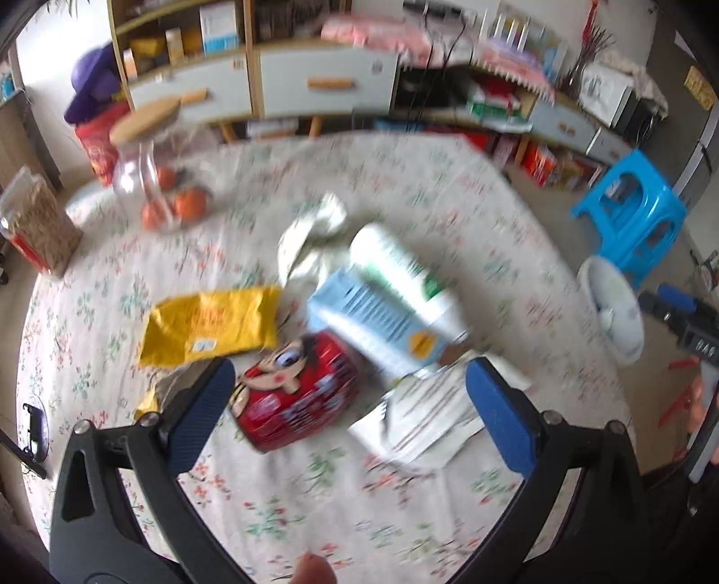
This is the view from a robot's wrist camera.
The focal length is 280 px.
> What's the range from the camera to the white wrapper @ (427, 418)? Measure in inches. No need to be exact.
6 in
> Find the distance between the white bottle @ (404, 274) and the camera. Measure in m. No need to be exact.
0.19 m
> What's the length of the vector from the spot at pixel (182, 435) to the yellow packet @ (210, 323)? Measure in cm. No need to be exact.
15 cm
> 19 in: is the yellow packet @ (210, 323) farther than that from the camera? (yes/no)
no
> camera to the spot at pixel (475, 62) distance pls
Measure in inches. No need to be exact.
22 in
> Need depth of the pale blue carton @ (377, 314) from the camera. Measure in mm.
173 mm
